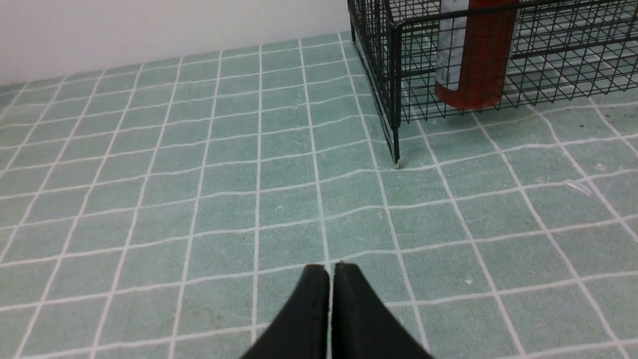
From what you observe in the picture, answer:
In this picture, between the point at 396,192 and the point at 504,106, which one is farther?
the point at 504,106

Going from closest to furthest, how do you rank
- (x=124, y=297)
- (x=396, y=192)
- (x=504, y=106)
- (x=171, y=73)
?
(x=124, y=297), (x=396, y=192), (x=504, y=106), (x=171, y=73)

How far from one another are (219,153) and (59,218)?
140mm

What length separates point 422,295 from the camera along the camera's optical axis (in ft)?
0.920

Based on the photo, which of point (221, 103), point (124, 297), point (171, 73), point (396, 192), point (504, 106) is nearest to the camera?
point (124, 297)

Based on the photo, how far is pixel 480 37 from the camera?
0.337m

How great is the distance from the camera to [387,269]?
29.8 cm

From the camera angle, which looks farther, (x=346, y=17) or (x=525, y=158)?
(x=346, y=17)

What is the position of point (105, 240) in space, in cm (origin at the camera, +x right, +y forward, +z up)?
(-16.6, 34.8, -4.2)

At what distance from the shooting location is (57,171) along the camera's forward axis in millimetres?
419

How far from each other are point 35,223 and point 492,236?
0.356 meters

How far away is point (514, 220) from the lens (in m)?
0.317

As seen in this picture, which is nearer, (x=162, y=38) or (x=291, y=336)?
(x=291, y=336)

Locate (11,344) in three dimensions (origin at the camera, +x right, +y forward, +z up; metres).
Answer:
(-0.200, 0.289, -0.103)

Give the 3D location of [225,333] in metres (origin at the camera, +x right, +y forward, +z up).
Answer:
(-0.059, 0.278, -0.092)

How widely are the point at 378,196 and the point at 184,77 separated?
302 mm

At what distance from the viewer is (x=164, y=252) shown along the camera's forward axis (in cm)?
33.3

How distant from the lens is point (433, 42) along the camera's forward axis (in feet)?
1.687

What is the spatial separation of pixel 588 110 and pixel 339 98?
0.744 ft

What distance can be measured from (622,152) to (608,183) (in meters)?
0.043

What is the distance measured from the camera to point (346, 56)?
1.715 feet

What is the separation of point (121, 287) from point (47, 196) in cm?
14.3

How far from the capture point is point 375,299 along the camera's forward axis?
94 mm
